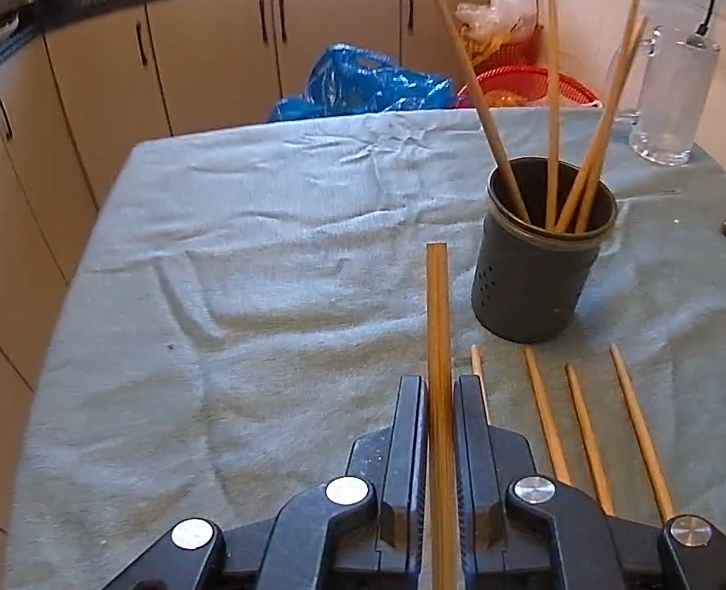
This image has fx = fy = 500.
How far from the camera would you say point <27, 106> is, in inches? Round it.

The camera is 43 in from point <27, 106>.

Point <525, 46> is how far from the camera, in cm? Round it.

The depth is 114 cm.

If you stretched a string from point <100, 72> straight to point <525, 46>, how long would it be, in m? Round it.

Somewhere around 1.23 m.

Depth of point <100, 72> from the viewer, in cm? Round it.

Roughly 126 cm from the viewpoint.

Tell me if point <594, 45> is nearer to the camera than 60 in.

yes

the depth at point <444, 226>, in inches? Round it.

Close to 17 in.

